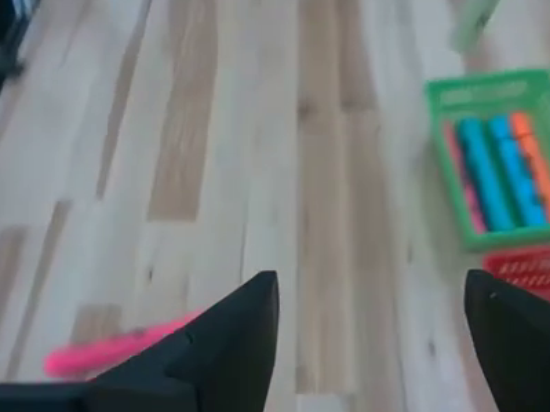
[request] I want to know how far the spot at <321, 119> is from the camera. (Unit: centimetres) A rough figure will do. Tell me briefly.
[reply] It's roughly 44 cm from the lens.
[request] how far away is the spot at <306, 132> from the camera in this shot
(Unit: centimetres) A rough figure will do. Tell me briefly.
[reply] About 43 cm from the camera.
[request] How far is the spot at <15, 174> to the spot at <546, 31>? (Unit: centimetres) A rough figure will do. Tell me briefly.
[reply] Just about 56 cm.
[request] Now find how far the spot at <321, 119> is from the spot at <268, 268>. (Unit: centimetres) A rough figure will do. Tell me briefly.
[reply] About 16 cm apart.
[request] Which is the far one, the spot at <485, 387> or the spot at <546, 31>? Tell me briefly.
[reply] the spot at <546, 31>
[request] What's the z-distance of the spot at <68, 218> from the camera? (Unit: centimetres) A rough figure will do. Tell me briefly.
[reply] I'd estimate 42 cm.
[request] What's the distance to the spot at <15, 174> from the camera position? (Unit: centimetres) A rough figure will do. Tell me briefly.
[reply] Somewhere near 46 cm.
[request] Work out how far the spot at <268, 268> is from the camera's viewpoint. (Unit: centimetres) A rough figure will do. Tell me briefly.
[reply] 37 cm, roughly.
